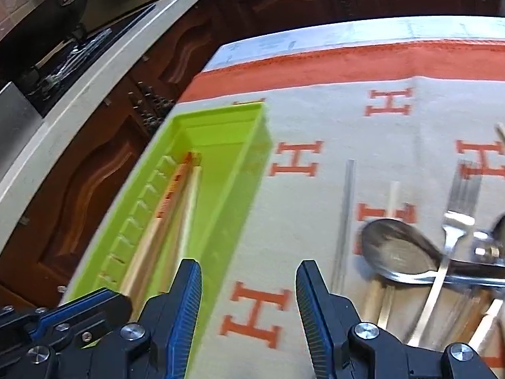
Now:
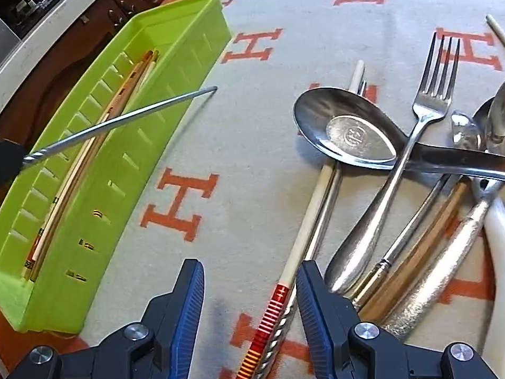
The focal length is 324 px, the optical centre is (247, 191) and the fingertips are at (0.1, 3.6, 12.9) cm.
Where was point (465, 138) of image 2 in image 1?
[484, 250]
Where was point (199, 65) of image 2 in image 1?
[250, 176]
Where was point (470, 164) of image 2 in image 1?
[490, 275]
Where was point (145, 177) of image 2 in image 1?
[216, 288]
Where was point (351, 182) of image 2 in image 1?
[401, 295]
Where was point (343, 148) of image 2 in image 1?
[394, 268]
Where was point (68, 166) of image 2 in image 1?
[124, 270]
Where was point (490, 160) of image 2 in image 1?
[504, 270]
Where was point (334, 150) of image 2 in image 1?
[387, 270]
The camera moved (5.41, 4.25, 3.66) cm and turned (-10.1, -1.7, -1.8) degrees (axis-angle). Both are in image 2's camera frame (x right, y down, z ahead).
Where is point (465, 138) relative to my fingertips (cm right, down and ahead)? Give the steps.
In image 1: (484, 250)
Lens distortion: too large to triangulate
Depth ≈ 13.1 cm
Right of the camera ≈ 10.6 cm
Down from the camera ≈ -2.6 cm
Offset = (right, down, depth) - fingertips = (10.6, -2.6, 13.1) - (0.1, 3.6, 12.9) = (10.5, -6.2, 0.2) cm
Between the fingers? no
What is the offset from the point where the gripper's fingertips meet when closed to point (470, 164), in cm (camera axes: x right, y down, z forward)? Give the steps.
In image 1: (490, 275)
Lens distortion: too large to triangulate
Depth ≈ 12.0 cm
Right of the camera ≈ 10.0 cm
Down from the camera ≈ -1.2 cm
Offset = (right, down, depth) - fingertips = (10.0, -1.2, 12.0) - (0.1, 3.6, 12.9) = (9.9, -4.8, -0.9) cm
Between the fingers? no
